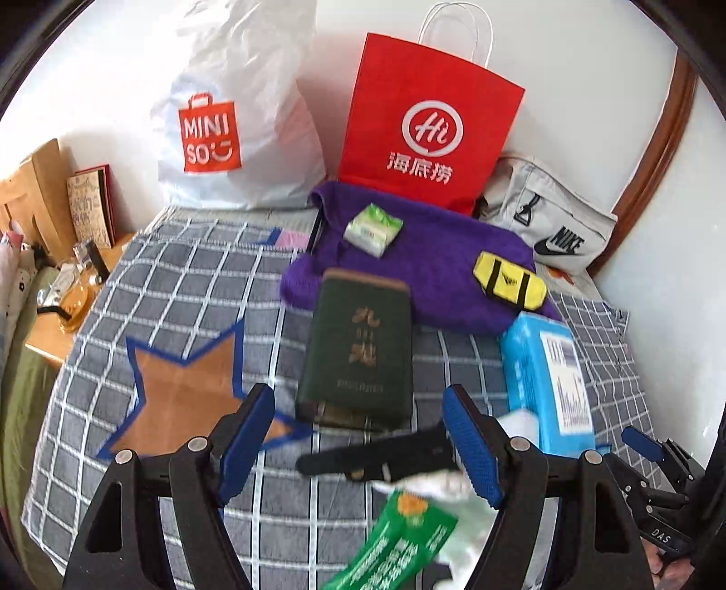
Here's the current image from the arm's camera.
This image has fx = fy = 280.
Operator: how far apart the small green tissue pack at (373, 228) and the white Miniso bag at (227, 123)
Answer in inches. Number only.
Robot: 8.7
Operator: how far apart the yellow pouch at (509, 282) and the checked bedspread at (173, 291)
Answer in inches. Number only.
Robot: 16.6
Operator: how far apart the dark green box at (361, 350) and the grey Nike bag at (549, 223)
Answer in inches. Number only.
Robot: 16.9
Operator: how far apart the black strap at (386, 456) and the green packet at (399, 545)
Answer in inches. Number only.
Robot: 3.0
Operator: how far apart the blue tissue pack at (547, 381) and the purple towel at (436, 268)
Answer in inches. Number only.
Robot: 8.0
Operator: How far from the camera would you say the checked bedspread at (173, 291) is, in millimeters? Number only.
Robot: 258
